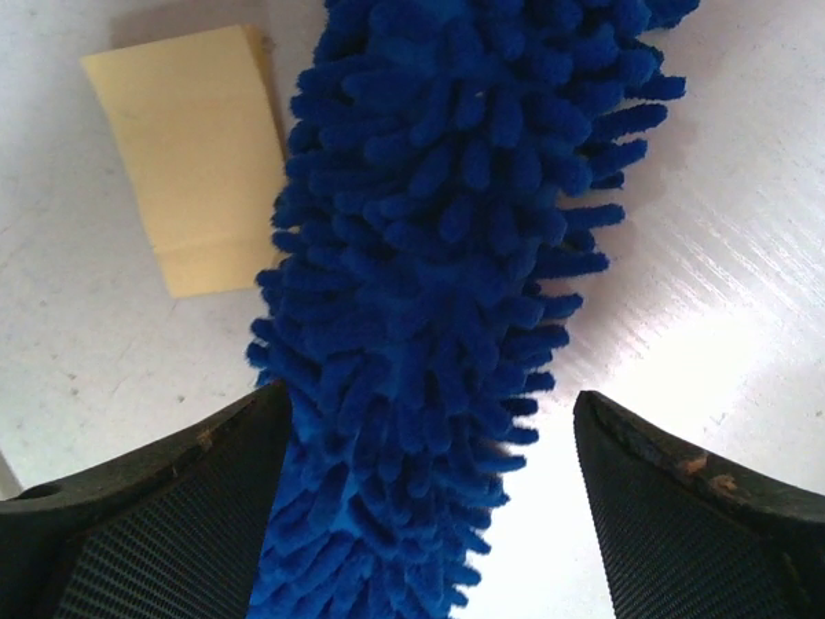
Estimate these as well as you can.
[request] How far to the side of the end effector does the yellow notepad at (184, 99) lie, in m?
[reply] Left: 0.074 meters
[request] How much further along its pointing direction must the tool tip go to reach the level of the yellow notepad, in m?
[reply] 0.073 meters
